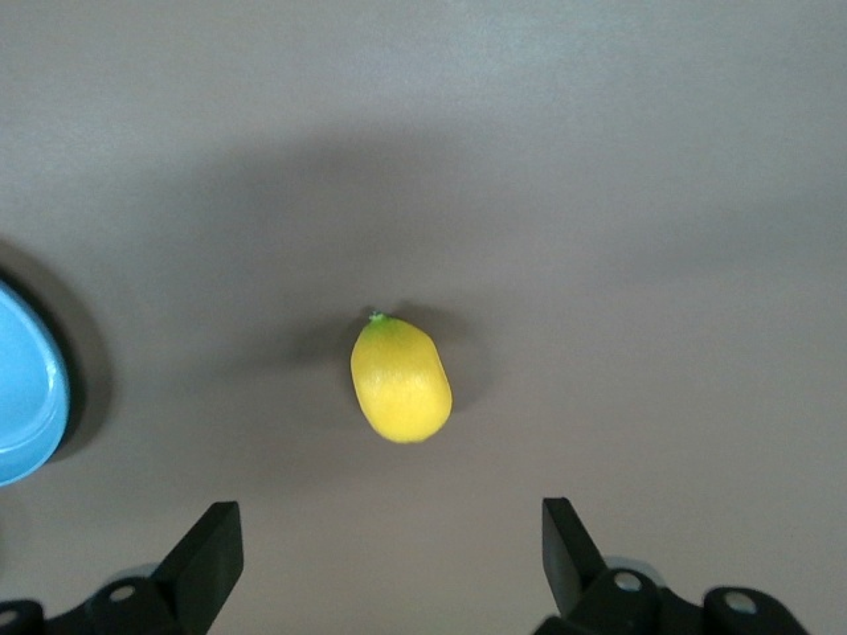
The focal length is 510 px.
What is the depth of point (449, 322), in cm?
36.0
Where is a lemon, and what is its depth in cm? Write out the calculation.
Location: (401, 384)
Edge pixels: (377, 313), (419, 441)
Size in pixels = √((419 - 377)² + (441 - 313)²) = 135 px
Real size ≈ 8.9 cm
Distance from the camera = focal length · real size / size in pixels = 510 · 8.9 / 135 = 33.6 cm
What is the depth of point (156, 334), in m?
0.366
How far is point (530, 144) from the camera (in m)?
0.314
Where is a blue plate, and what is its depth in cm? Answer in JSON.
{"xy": [33, 371], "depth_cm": 36.5}
